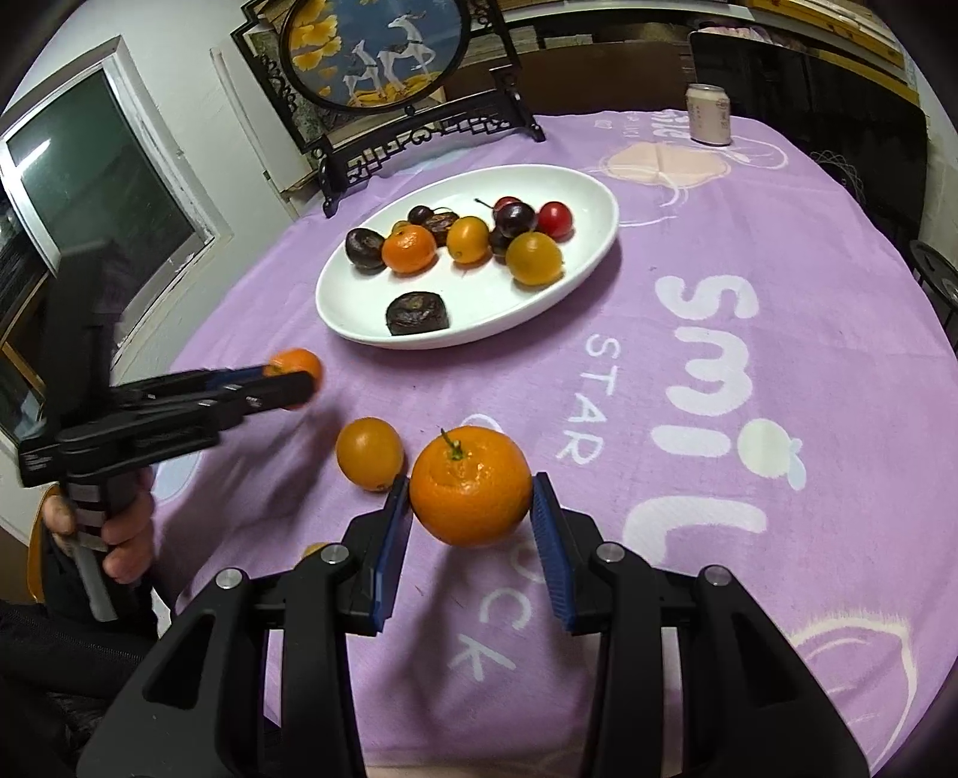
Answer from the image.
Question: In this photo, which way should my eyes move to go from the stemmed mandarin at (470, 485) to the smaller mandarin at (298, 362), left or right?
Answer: left

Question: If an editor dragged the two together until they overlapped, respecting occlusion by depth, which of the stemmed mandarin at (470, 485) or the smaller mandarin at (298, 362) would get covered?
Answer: the smaller mandarin

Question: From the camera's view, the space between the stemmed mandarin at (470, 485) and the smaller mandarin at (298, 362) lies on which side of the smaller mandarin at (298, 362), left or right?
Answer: right

